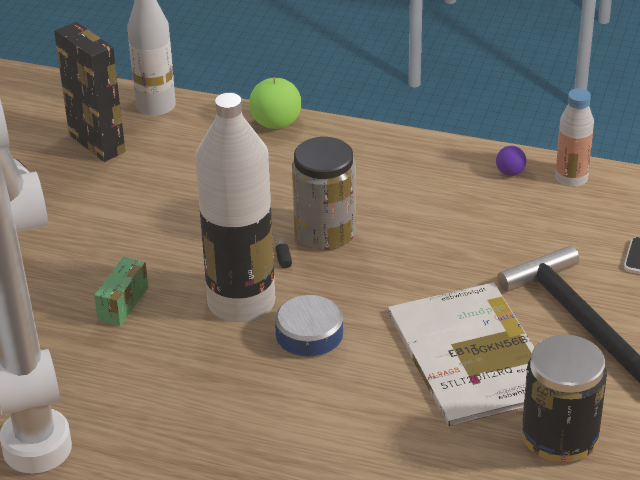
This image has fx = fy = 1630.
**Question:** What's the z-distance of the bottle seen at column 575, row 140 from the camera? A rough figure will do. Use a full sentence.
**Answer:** The distance from the camera to the bottle seen at column 575, row 140 comes out to 7 feet.

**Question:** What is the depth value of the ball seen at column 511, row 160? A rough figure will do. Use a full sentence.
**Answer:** The ball seen at column 511, row 160 appears at a camera distance of 7 feet.

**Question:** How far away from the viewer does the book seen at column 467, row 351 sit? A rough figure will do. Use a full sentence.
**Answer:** The range from the camera to the book seen at column 467, row 351 is 7 feet.

